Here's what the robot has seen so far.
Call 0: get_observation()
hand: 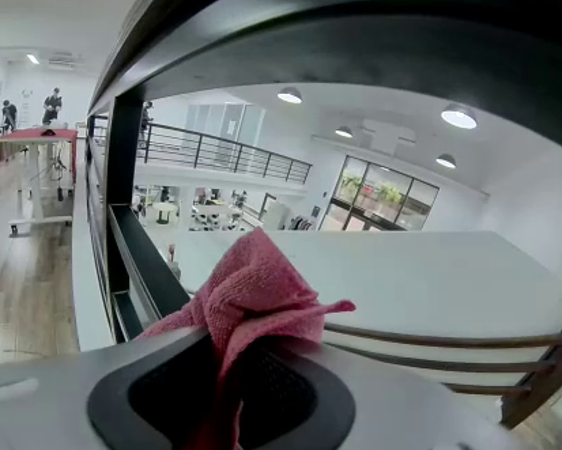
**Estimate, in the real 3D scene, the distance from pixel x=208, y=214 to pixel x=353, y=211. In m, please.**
4.6 meters

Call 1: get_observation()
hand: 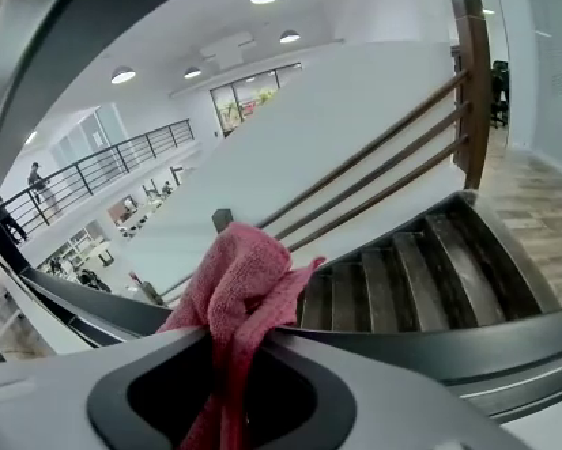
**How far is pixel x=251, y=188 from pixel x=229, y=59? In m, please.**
4.6 meters

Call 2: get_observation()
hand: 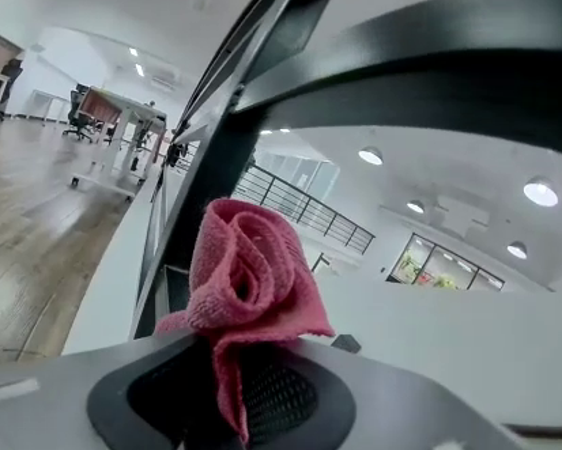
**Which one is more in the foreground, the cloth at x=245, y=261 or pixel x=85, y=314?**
the cloth at x=245, y=261

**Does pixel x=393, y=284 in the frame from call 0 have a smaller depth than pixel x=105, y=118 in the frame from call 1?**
yes

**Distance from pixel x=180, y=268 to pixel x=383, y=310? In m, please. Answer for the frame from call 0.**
2.8 meters

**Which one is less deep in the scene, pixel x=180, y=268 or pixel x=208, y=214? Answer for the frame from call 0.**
pixel x=180, y=268

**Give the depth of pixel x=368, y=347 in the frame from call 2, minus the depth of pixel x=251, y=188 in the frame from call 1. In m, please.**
-0.4 meters

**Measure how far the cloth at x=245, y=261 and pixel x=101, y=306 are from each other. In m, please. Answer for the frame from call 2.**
0.5 meters

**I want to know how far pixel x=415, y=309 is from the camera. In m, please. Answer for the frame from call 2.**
1.1 meters

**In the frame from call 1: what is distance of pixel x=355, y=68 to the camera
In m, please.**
1.0 meters

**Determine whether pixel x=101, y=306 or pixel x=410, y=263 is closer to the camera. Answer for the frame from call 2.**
pixel x=101, y=306

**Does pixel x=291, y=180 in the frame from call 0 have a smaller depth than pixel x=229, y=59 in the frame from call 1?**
no

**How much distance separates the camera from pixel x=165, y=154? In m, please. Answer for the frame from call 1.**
5.1 meters

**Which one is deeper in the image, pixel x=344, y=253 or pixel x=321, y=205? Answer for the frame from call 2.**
pixel x=344, y=253

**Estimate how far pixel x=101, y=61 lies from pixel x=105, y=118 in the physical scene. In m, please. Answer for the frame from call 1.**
1.8 meters

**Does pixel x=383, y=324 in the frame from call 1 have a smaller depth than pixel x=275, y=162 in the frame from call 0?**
yes

